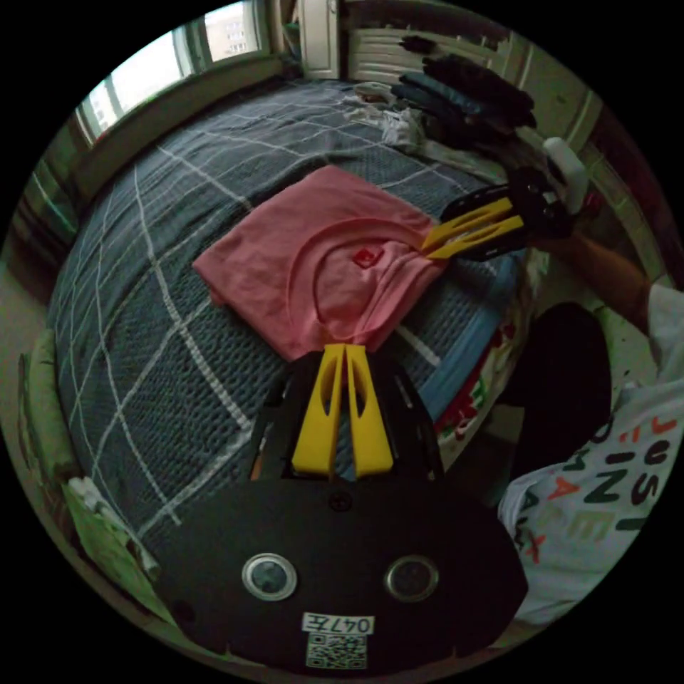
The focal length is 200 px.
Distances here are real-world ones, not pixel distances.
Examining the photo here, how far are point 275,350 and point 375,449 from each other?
6.01 inches

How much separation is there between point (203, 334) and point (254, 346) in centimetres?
7.0

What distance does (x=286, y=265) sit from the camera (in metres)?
0.194

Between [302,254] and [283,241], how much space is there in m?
0.030

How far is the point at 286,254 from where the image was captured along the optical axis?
196 mm

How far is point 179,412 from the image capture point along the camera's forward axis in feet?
0.566

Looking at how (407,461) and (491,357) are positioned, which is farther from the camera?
(491,357)

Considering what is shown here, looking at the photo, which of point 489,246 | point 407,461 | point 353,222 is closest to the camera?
point 407,461

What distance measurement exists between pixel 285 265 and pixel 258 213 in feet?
0.306

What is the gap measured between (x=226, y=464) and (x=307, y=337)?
154 millimetres

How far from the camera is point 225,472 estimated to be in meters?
0.159

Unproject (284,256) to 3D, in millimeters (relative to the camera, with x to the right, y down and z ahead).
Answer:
(-64, -97, 195)

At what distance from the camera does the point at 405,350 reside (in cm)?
20.1

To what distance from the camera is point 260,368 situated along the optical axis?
0.189 meters

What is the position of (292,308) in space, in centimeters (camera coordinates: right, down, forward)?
(-5.1, -3.9, 18.9)

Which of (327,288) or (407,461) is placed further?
(327,288)

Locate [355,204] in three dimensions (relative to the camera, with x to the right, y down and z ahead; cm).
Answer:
(1.3, -18.4, 21.8)

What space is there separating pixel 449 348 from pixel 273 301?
191 mm

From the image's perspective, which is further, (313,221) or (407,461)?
(313,221)

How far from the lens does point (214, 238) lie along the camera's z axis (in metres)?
0.234

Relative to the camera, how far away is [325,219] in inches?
8.28

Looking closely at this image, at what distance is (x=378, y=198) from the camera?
0.225m

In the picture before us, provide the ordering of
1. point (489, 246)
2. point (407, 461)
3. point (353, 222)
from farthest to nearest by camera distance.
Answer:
point (353, 222) → point (489, 246) → point (407, 461)
